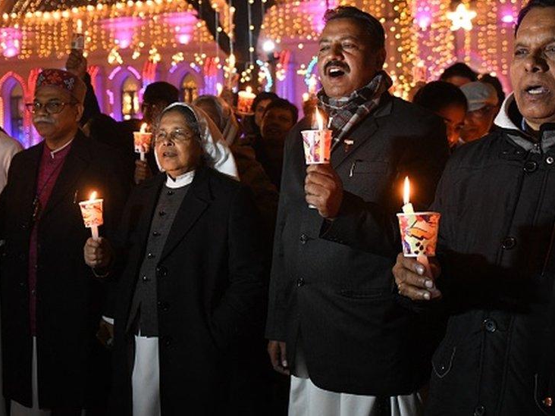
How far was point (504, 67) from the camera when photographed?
18.4 m

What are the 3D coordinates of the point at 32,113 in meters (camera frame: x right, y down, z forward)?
(-1.67, -0.64, 5.14)

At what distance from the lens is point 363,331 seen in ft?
11.0

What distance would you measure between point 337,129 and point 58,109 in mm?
2315

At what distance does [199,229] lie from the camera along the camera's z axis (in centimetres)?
432

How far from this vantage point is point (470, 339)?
2562mm

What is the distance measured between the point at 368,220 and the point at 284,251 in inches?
29.5

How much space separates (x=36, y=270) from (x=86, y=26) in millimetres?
27586

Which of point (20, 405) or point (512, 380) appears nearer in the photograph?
point (512, 380)

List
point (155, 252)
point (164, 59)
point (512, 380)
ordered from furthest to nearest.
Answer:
point (164, 59), point (155, 252), point (512, 380)

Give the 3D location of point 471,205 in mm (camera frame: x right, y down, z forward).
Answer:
(683, -8, 2659)

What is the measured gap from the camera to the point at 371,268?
11.2 feet

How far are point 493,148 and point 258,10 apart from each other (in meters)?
17.5

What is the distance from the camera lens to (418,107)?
142 inches

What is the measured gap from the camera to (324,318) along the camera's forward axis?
3456 millimetres

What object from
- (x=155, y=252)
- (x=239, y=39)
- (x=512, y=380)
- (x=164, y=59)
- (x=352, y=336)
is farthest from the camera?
(x=164, y=59)

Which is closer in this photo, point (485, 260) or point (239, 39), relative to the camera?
point (485, 260)

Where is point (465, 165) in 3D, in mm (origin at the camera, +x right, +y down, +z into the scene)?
(682, -154, 2741)

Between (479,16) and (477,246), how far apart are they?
1744 cm

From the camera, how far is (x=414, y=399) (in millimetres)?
3456

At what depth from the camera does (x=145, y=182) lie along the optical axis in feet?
15.5

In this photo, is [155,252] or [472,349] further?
[155,252]

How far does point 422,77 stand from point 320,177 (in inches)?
452
